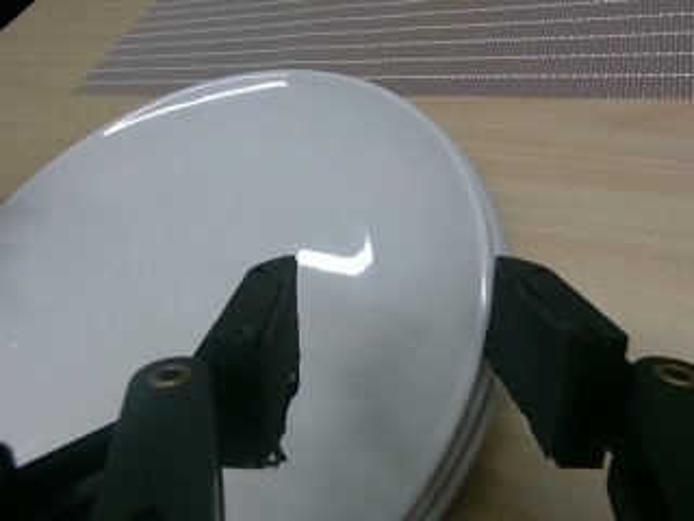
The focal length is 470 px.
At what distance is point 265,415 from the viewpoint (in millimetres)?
71

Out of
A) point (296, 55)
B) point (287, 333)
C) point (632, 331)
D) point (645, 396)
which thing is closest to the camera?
point (645, 396)

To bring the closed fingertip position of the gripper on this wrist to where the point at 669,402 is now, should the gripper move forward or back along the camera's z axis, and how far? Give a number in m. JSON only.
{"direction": "back", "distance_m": 0.052}

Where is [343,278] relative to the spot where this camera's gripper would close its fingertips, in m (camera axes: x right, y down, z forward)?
(-0.012, 0.000, 0.045)

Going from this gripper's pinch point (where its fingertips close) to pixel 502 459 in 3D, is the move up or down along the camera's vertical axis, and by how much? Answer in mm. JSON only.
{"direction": "down", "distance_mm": 39}

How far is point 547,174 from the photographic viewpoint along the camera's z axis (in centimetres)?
16.3

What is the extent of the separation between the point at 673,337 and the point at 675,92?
97 mm

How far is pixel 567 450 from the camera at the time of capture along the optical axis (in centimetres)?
6.9

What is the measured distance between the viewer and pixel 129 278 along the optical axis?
0.196 m

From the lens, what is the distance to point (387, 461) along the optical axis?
0.100m

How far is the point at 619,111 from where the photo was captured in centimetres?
16.9

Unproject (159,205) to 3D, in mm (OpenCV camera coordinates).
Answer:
(-81, -24, 205)

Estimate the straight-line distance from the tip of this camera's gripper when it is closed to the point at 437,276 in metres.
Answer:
0.021

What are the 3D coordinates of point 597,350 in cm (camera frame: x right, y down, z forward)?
(3.6, 1.3, 6.6)

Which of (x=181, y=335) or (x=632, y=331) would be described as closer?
(x=632, y=331)

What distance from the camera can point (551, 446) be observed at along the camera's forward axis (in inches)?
2.75

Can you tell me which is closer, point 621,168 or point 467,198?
point 467,198

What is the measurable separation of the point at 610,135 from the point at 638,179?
2.2 cm

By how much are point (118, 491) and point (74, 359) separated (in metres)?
0.162

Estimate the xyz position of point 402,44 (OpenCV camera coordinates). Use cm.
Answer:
(2.7, -10.6, 23.0)

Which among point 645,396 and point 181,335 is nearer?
point 645,396

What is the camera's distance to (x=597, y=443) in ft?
0.228

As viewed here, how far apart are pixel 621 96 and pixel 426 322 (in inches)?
4.82

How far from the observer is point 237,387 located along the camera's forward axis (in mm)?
71

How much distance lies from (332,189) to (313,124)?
0.096 ft

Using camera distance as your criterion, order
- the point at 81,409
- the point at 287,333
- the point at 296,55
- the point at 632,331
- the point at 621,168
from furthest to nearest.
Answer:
the point at 296,55, the point at 81,409, the point at 621,168, the point at 632,331, the point at 287,333

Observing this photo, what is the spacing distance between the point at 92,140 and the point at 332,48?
0.126 metres
